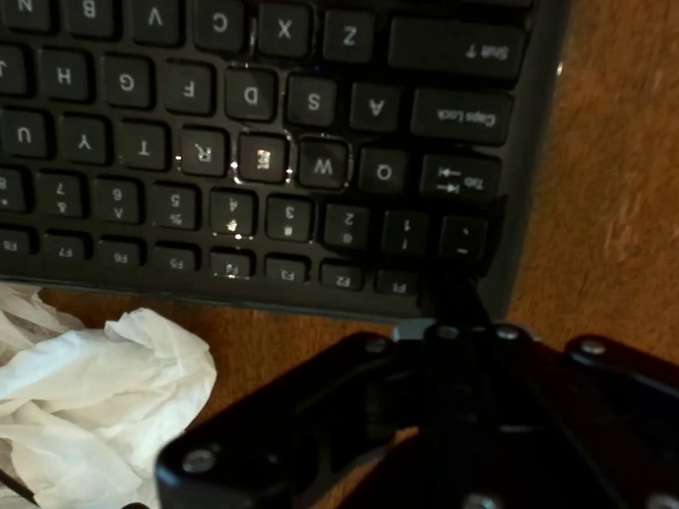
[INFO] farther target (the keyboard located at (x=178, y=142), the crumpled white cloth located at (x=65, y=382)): The crumpled white cloth.
